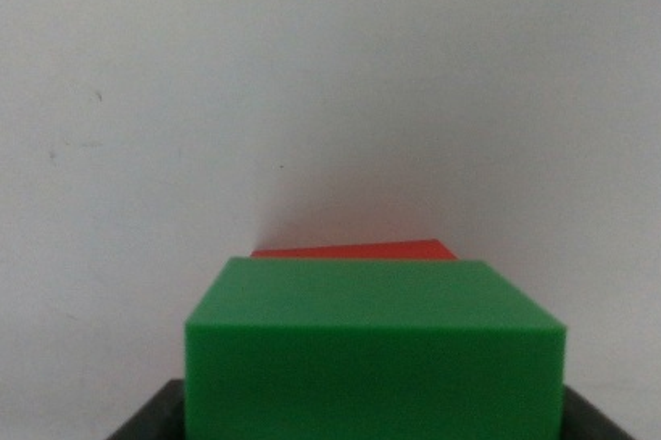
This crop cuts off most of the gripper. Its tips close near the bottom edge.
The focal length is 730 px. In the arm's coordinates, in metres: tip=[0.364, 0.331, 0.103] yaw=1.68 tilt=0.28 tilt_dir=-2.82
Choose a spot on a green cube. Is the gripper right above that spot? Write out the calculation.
Green cube: at (374, 368)
Going straight down, the gripper lands at: (363, 434)
Error right in the image ≈ 0.002 m
Error up in the image ≈ 0.014 m
Image right, in the arm's axes = (cos(yaw), sin(yaw)) = (cos(1.68), sin(1.68)) = (-0.109, 0.994)
Image up, in the arm's axes = (-sin(yaw), cos(yaw)) = (-0.994, -0.109)
Move = error right * image right + error up * image up = 0.002 * (-0.109, 0.994) + 0.014 * (-0.994, -0.109) = (-0.014, 0.000) m
Target = tip + move = (0.364, 0.331) + (-0.014, 0.000) = (0.350, 0.331) m
Distance to move = sqrt((-0.014)^2 + 0.000^2) = 0.014 m
Lined up (within 0.02 m)? 0.014 < 0.02, so yes
